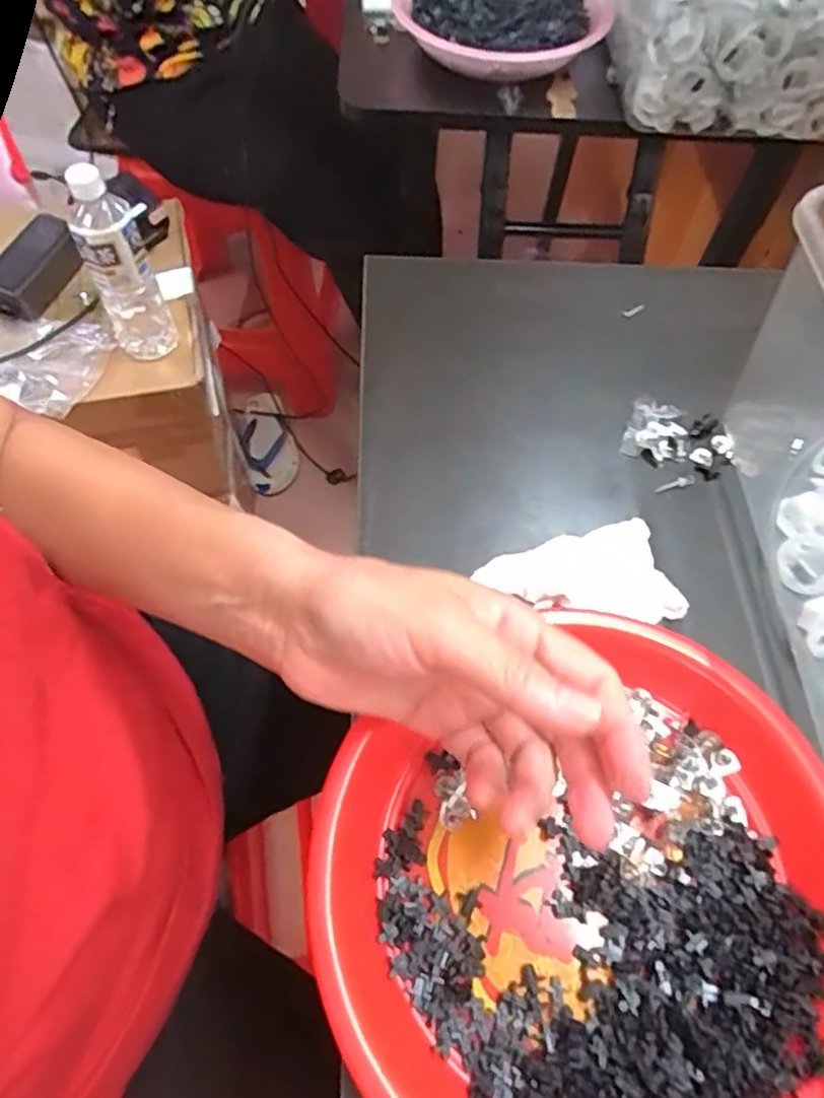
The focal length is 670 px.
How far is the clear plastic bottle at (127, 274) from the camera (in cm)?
70.7
